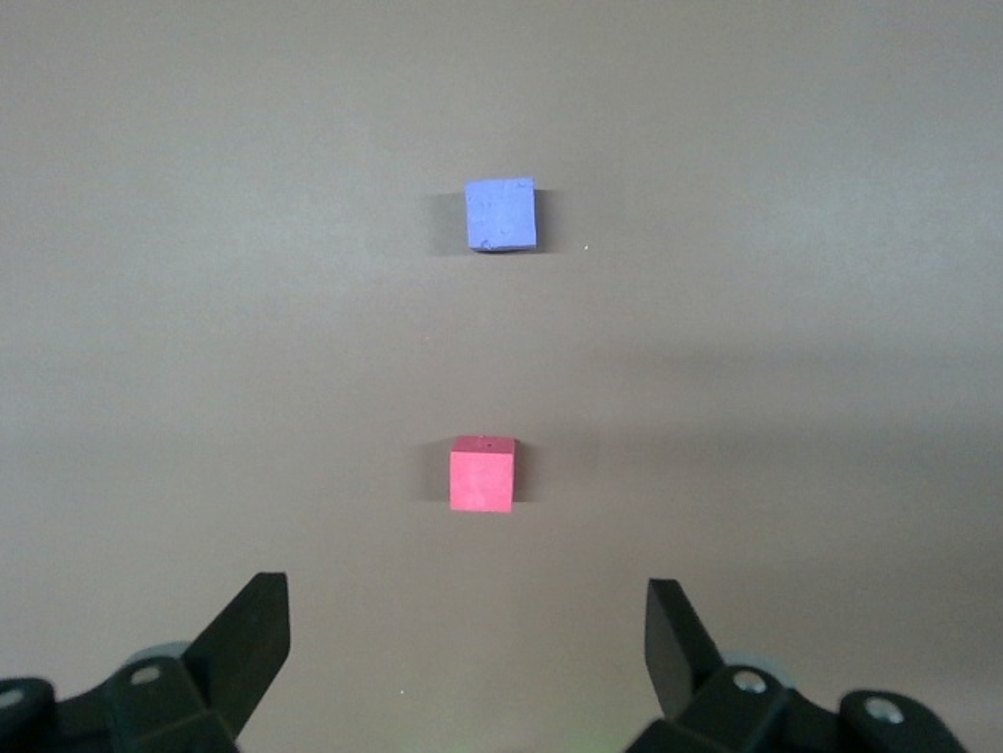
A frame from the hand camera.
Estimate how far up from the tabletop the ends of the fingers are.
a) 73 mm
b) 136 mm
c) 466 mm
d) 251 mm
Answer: c
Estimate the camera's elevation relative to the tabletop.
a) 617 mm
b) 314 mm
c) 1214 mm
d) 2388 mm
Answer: a
